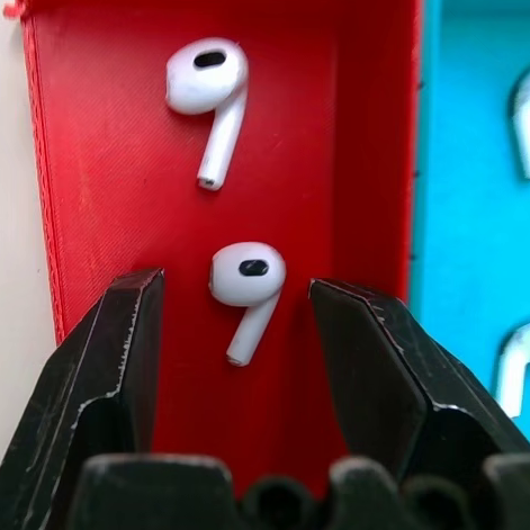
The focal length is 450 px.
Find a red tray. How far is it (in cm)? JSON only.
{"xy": [316, 187], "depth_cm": 10.9}
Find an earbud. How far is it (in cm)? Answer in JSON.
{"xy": [249, 270], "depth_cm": 9.8}
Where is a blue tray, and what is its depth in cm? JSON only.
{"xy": [494, 236], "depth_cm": 12.0}
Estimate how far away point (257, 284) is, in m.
0.099
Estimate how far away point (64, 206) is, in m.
0.102
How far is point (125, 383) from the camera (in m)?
0.062
